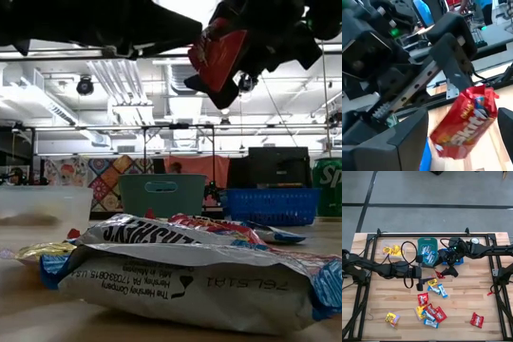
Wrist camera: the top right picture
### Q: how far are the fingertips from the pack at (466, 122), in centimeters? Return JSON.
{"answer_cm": 0.8}

